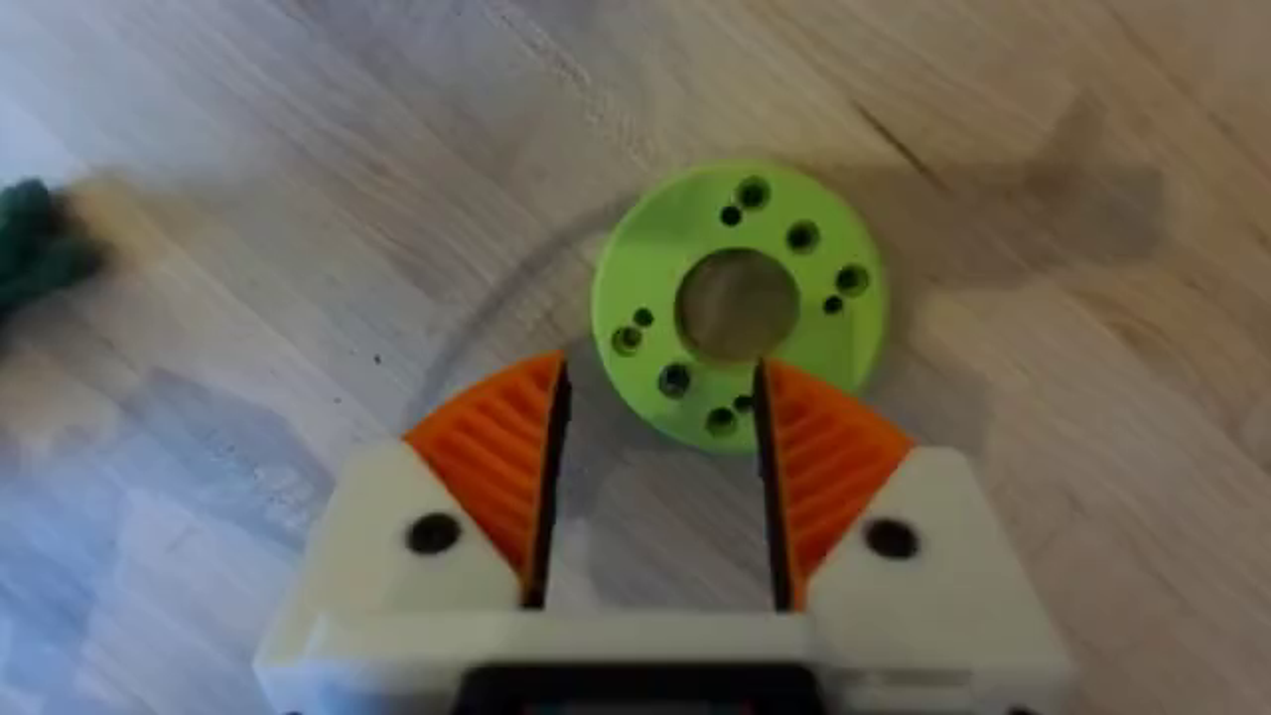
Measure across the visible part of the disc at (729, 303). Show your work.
Actual span ≈ 8.8 cm
Edge pixels: (609, 372), (864, 228)
Span in pixels = √((864 − 609)² + (372 − 228)²) = 293 px
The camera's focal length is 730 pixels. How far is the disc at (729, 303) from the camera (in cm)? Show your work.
Distance = focal length × actual span ÷ span in pixels = 730 × 8.8 ÷ 293 = 21.9 cm
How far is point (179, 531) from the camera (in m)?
0.269
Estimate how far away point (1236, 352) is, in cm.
22.6
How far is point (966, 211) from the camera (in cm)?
22.7
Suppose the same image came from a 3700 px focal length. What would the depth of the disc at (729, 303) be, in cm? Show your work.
Distance = focal length × actual span ÷ span in pixels = 3700 × 8.8 ÷ 293 = 111.1 cm
